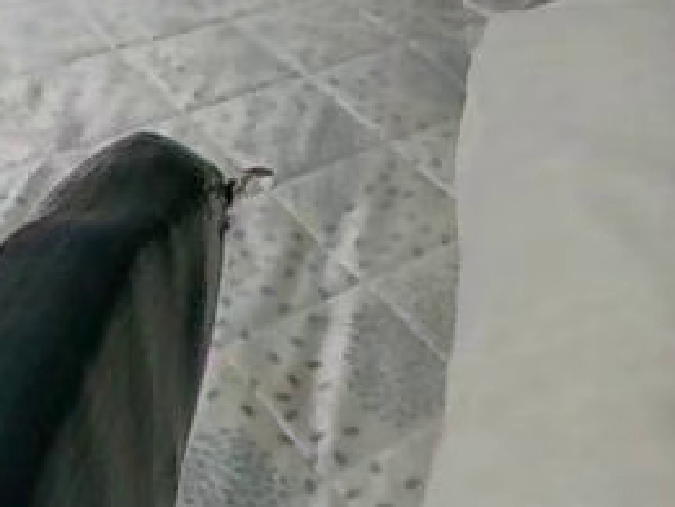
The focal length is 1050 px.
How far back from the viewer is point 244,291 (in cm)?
61.9

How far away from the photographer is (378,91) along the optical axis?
77.0 cm

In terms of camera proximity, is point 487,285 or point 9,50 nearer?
point 487,285

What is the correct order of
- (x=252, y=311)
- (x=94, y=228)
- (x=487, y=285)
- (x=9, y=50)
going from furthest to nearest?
(x=9, y=50) > (x=252, y=311) > (x=487, y=285) > (x=94, y=228)

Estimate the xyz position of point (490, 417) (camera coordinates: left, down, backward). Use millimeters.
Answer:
(-62, 65, -429)

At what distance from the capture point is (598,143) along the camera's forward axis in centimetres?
50.7

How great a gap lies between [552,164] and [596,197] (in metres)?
0.045

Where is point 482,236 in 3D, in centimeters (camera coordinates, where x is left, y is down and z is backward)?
(-7.6, -0.9, -54.3)

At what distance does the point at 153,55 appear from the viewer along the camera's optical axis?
787mm

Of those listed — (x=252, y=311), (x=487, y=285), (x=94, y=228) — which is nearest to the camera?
(x=94, y=228)

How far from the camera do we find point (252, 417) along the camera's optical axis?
0.554m

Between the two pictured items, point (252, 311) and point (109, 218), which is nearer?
point (109, 218)

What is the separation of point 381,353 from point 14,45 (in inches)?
15.30

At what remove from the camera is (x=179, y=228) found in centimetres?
8.7

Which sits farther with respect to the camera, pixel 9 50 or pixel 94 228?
pixel 9 50

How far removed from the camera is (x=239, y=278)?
2.053 feet

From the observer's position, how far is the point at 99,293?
74 millimetres

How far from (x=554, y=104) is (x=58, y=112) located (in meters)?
0.351

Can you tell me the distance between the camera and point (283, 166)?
702mm

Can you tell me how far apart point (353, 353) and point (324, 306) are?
0.037 m

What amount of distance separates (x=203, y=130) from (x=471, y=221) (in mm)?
232

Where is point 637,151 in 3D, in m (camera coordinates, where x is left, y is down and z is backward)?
(-0.143, -0.048, -0.489)

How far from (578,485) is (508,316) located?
0.339 ft
